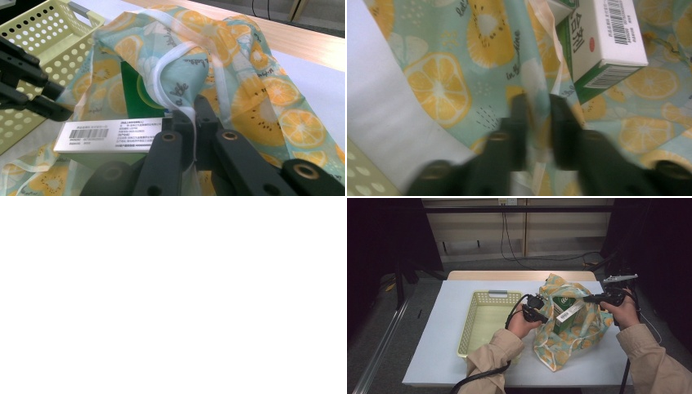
distant one of the basket at (40, 37), the carton at (106, 136)	the basket
depth of point (81, 34)	15.9 inches
depth reading for point (19, 136)	10.8 inches
point (51, 19) depth estimate	15.8 inches
extra camera distance point (54, 92) compared to point (174, 45)	3.2 inches
point (286, 29) distance from lens	13.6 inches
the carton at (106, 136)–the basket at (40, 37) distance	15.7 inches
